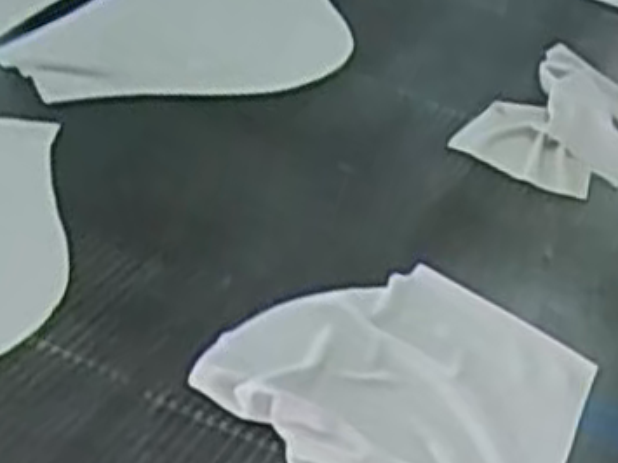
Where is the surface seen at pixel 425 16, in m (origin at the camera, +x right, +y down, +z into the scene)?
(0.131, -0.243, 1.364)

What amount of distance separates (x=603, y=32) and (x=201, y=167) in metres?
0.566

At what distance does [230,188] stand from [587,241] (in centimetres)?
31.7

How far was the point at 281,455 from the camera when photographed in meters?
0.814

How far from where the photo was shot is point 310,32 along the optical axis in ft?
4.309

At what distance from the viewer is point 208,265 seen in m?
0.979

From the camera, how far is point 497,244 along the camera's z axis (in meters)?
1.027

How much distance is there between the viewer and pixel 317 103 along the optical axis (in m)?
1.168

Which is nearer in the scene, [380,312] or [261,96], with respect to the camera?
[380,312]

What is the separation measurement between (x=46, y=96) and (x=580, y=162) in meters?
0.509

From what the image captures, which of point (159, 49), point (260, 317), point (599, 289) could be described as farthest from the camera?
point (159, 49)

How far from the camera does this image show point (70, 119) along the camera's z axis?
1119mm

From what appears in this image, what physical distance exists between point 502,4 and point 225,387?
2.369 ft

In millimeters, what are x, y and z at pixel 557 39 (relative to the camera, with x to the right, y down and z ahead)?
(275, -213, 1319)

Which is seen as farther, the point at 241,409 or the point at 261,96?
the point at 261,96

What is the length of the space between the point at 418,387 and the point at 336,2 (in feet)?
2.073

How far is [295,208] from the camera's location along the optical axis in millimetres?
1056

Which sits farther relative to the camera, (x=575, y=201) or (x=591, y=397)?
(x=575, y=201)

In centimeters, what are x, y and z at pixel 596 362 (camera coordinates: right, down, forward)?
(21.8, 10.0, 90.8)

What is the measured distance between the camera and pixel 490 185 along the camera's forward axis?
1.106m

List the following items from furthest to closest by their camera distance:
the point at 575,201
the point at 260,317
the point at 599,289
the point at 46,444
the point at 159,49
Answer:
the point at 159,49
the point at 575,201
the point at 599,289
the point at 260,317
the point at 46,444

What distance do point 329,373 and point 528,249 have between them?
258 millimetres

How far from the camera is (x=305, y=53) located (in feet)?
4.158
